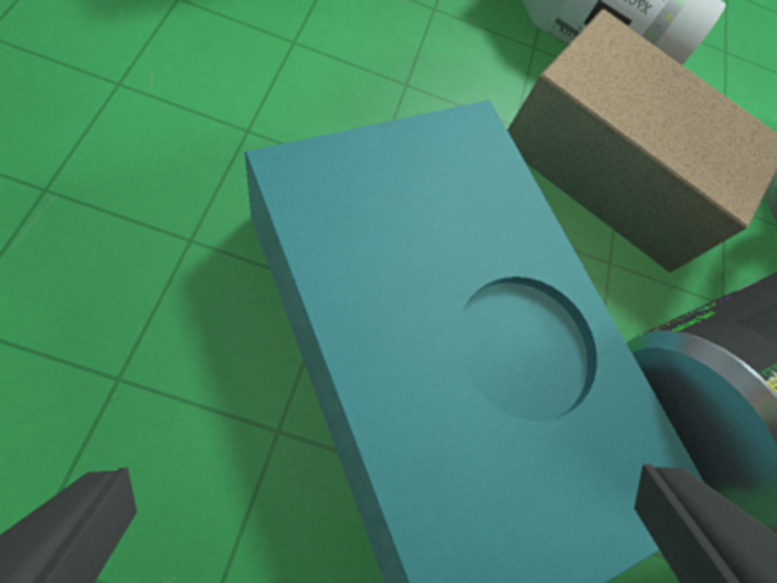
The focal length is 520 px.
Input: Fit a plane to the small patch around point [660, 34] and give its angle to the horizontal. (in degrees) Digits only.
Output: 56
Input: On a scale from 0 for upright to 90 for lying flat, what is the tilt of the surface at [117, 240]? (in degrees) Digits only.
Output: 90
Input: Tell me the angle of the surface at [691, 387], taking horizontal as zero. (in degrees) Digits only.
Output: 90
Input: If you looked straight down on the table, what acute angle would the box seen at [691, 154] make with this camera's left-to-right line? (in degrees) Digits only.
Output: 38
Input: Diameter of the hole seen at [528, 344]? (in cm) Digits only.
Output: 4
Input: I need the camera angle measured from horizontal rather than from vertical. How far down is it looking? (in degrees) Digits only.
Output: 65
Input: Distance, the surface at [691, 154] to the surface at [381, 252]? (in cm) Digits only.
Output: 13
